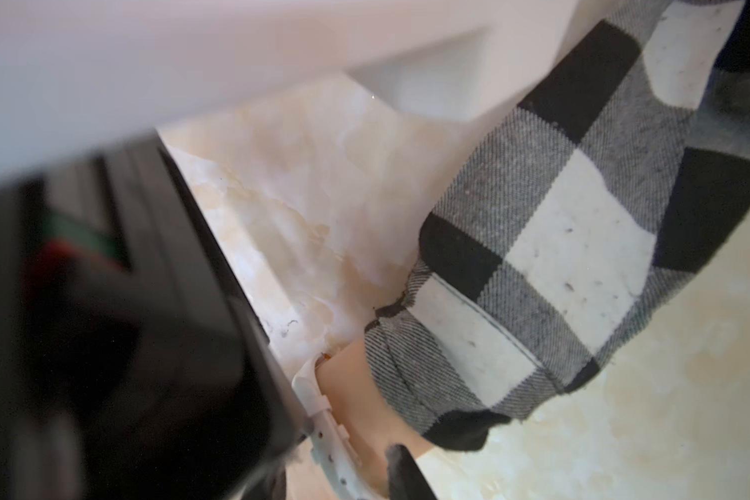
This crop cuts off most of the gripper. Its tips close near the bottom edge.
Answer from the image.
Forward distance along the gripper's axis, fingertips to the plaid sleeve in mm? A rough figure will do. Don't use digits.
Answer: thirty-seven millimetres
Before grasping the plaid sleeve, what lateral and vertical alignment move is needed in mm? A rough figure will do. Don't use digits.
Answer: right by eighty millimetres / up by sixty-five millimetres
